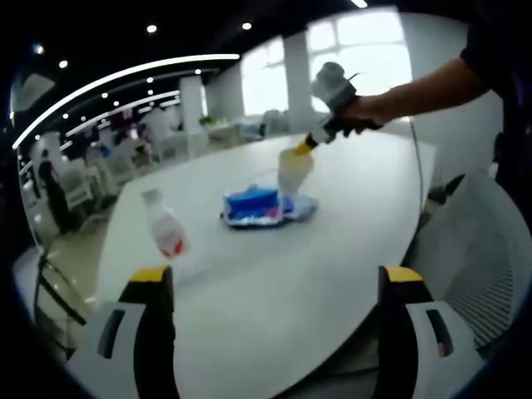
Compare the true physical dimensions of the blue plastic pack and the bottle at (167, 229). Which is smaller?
bottle
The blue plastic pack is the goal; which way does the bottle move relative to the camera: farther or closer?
farther
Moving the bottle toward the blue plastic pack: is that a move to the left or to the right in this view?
right
